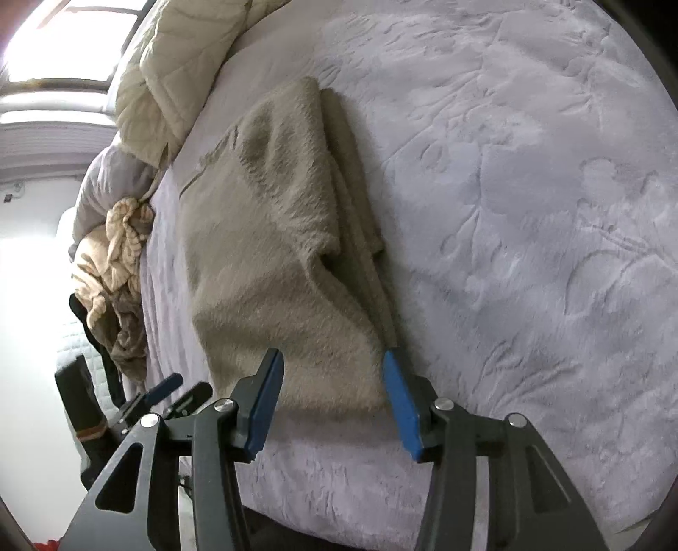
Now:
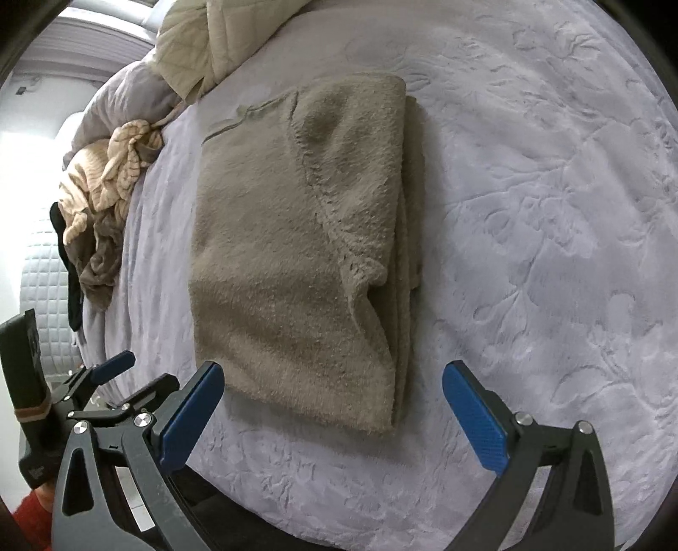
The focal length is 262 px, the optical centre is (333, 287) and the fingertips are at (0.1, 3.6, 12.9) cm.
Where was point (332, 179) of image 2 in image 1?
[275, 182]
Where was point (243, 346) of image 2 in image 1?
[247, 360]
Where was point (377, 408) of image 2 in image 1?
[370, 379]
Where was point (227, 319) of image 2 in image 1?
[229, 340]
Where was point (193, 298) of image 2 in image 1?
[198, 331]
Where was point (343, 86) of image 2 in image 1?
[265, 104]
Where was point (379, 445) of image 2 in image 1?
[392, 425]
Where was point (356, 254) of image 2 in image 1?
[302, 232]
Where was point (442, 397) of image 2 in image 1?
[442, 352]
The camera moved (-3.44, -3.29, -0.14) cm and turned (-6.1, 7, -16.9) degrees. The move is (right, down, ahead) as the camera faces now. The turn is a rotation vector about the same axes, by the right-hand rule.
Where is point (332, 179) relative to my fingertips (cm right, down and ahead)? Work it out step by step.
Same point in image 1: (275, 182)
Lens distortion: small
Without the rotation = (275, 182) rotated by (6.1, -7, 16.9) degrees = (277, 126)
Parallax in x = 277 − 332 = -55 px
Pixels from centre = 277 − 333 = -56 px
Depth = (focal length × move right − pixels from centre × move ahead) / parallax = (262 × (-3.44) − (-56) × (-0.14)) / (-55) = (-901.28 − 7.84) / (-55) = -909.12 / (-55) = 16.5 cm
Right of the camera ≈ -0.1 cm
Down from the camera ≈ -7.3 cm
From the fingertips = (right, down, depth) − fingertips = (-0.1, -7.3, 16.5) − (0.1, 3.6, 12.9) = (-0.2, -10.9, 3.6) cm
Between the fingers? no
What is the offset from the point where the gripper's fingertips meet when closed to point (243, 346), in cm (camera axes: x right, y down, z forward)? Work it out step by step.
Same point in image 1: (247, 360)
Lens distortion: small
Without the rotation = (247, 360) rotated by (6.1, -7, 16.9) degrees = (198, 301)
Parallax in x = 198 − 243 = -45 px
Pixels from centre = 198 − 333 = -135 px
Depth = (focal length × move right − pixels from centre × move ahead) / parallax = (262 × (-3.44) − (-135) × (-0.14)) / (-45) = (-901.28 − 18.9) / (-45) = -920.18 / (-45) = 20.4 cm
Right of the camera ≈ -7.5 cm
Down from the camera ≈ 4.8 cm
From the fingertips = (right, down, depth) − fingertips = (-7.5, 4.8, 20.4) − (0.1, 3.6, 12.9) = (-7.6, 1.2, 7.5) cm
Between the fingers? no
